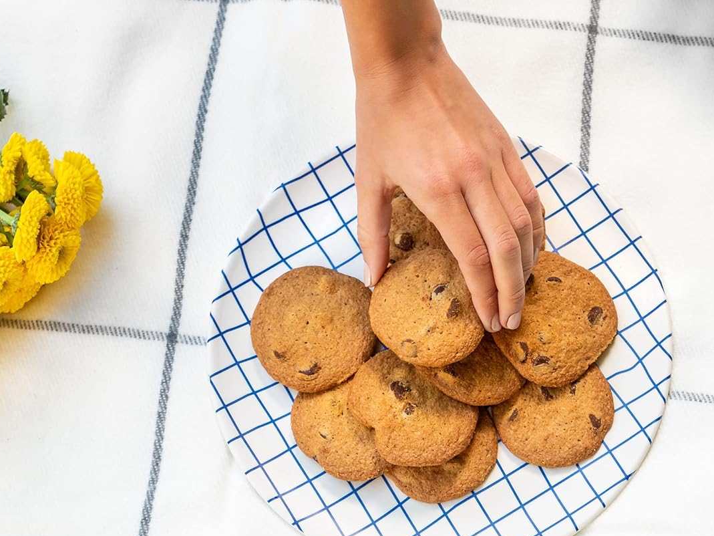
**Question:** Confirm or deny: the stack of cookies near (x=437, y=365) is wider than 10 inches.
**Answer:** No.

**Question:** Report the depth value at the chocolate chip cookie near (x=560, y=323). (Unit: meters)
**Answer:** Maybe 0.735 meters.

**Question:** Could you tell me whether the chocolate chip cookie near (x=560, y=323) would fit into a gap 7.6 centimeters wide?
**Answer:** Yes.

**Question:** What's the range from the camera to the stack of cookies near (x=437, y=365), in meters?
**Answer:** Roughly 0.718 meters.

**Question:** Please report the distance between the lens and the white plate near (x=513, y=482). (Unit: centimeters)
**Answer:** I'd say 75.1 centimeters.

